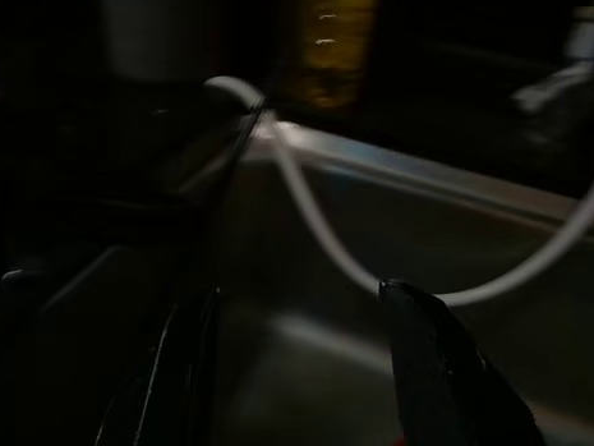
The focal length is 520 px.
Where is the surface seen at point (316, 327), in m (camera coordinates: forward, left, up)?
(0.505, -0.018, -0.102)

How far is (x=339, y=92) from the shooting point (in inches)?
18.41

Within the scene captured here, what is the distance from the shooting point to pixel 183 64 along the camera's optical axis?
17.72 inches

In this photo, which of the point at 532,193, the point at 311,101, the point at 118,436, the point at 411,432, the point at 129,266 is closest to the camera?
the point at 118,436

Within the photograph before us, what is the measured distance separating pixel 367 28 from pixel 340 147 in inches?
3.96

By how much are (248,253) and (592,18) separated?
1.040 feet

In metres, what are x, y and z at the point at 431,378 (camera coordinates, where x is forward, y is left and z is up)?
(0.083, -0.021, -0.025)

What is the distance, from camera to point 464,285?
1.475 ft

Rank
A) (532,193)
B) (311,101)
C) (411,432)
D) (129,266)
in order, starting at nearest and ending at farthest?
(411,432)
(129,266)
(532,193)
(311,101)

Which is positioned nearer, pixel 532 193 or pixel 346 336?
pixel 532 193

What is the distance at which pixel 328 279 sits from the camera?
478 mm

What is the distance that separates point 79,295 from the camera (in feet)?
0.969

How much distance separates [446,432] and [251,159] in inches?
14.92

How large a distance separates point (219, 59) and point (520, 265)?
315mm

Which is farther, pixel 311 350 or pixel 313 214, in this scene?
pixel 311 350

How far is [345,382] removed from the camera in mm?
485

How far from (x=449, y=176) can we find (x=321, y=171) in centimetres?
10.5

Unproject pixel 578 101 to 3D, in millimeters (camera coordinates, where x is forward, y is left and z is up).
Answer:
(379, -199, 86)

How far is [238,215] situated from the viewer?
43.9 cm

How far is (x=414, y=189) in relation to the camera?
0.432 metres

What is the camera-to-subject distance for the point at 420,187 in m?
0.431

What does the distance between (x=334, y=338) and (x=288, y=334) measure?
0.147ft
